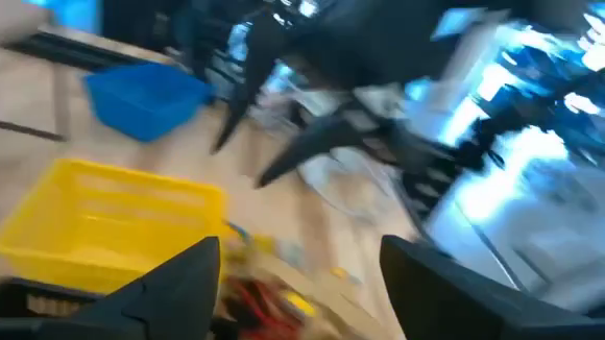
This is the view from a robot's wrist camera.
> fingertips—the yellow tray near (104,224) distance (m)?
0.278 meters
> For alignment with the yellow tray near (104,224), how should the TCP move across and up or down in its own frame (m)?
0.174 meters to the left / 0.087 meters down
